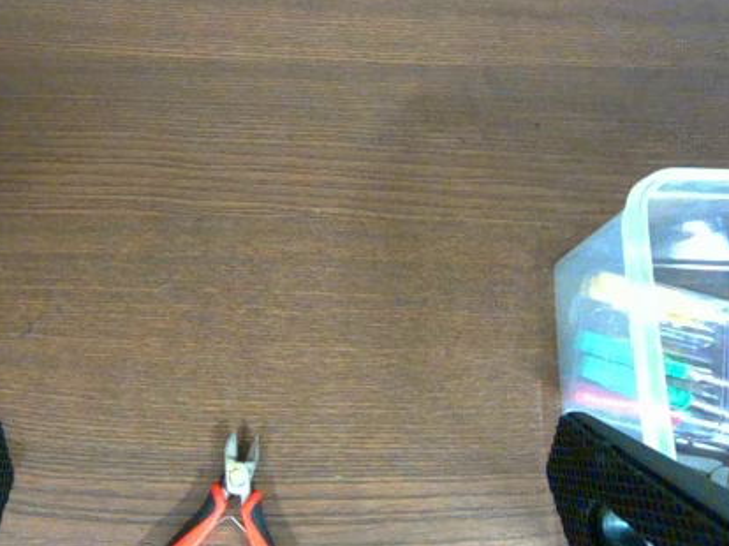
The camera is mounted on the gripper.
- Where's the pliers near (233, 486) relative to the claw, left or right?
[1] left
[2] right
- 1
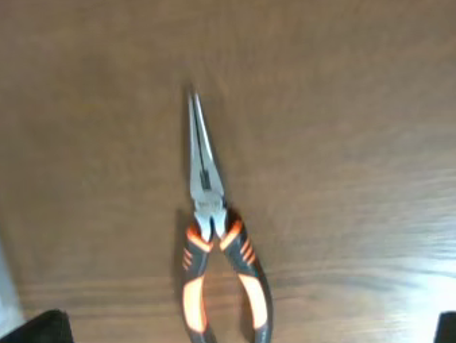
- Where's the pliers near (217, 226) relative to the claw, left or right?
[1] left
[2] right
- 1
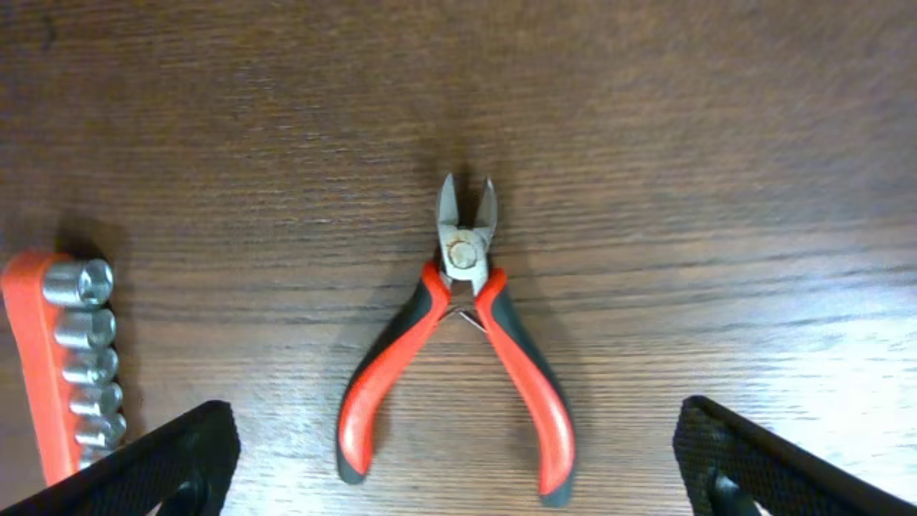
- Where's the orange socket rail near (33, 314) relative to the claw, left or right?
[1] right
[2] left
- 2
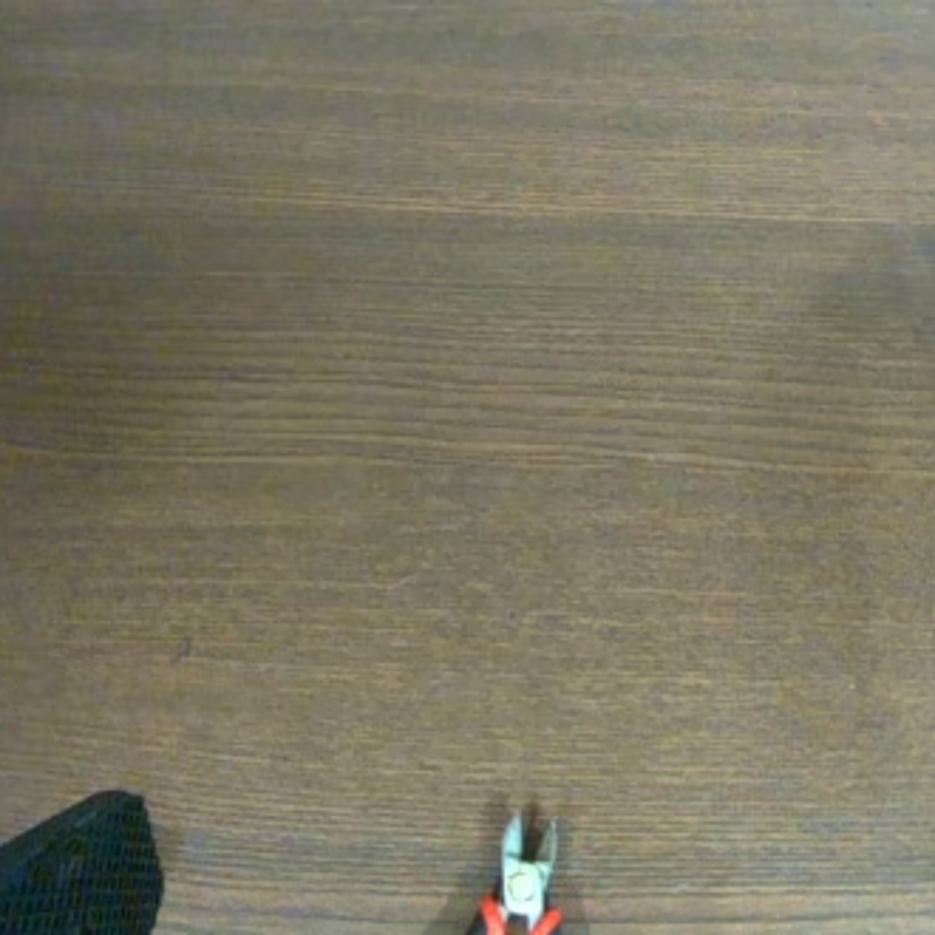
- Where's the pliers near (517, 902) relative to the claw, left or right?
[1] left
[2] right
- 1
